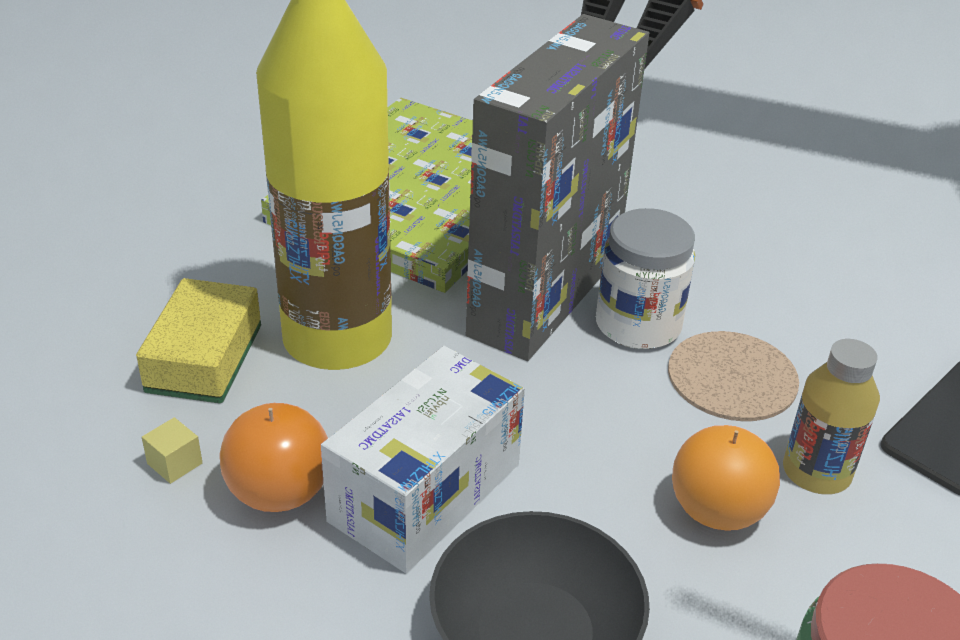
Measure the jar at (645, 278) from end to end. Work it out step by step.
True size ~ 11.0 cm
Edges: (636, 348), (655, 209)
Apparent size = sqrt((655 - 636)**2 + (348 - 209)**2) = 140 px
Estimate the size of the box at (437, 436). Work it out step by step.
True size ~ 14.7 cm
Edges: (341, 530), (500, 375)
Apparent size = sqrt((500 - 341)**2 + (530 - 375)**2) = 222 px
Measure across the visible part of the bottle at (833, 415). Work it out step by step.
True size ~ 4.8 cm
Edges: (799, 404), (870, 427)
Apparent size = sqrt((870 - 799)**2 + (427 - 404)**2) = 75 px
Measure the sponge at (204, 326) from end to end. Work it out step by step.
True size ~ 10.0 cm
Edges: (170, 396), (226, 284)
Apparent size = sqrt((226 - 170)**2 + (396 - 284)**2) = 125 px
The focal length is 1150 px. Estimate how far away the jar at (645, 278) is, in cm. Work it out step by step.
Depth = focal length * true size / apparent size = 1150 * 11.0 / 140 = 90.4 cm
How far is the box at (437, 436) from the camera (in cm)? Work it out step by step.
Depth = focal length * true size / apparent size = 1150 * 14.7 / 222 = 76.1 cm
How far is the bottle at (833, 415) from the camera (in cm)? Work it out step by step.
Depth = focal length * true size / apparent size = 1150 * 4.8 / 75 = 73.6 cm
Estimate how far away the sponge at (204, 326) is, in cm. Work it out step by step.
Depth = focal length * true size / apparent size = 1150 * 10.0 / 125 = 92.0 cm
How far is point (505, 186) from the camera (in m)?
0.82
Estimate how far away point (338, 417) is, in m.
0.85
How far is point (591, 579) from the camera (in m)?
0.73
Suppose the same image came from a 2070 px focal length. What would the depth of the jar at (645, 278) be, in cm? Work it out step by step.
Depth = focal length * true size / apparent size = 2070 * 11.0 / 140 = 162.6 cm
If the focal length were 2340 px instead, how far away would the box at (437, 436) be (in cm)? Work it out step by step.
Depth = focal length * true size / apparent size = 2340 * 14.7 / 222 = 154.9 cm
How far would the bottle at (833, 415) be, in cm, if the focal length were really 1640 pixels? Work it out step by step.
Depth = focal length * true size / apparent size = 1640 * 4.8 / 75 = 105.0 cm
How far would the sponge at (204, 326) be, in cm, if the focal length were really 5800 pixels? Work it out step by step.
Depth = focal length * true size / apparent size = 5800 * 10.0 / 125 = 464.0 cm
